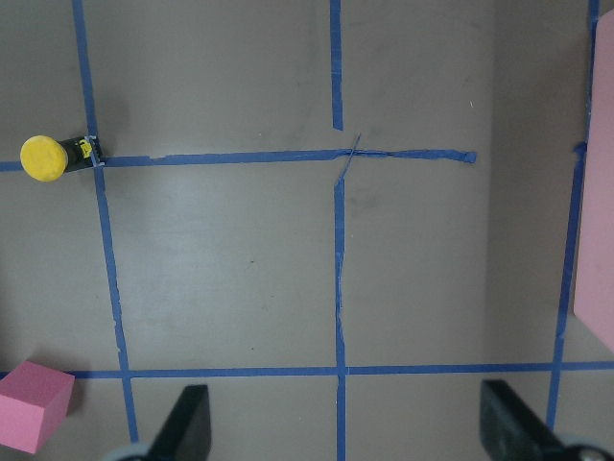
> Sideways distance, fingertips to the pink cube near (x=35, y=405)? Use cm.
left: 29.0
> would 19 cm of forward travel leave the gripper short of the pink cube near (x=35, y=405)
yes
> you need to point at the pink cube near (x=35, y=405) - up or down in your camera picture?
down
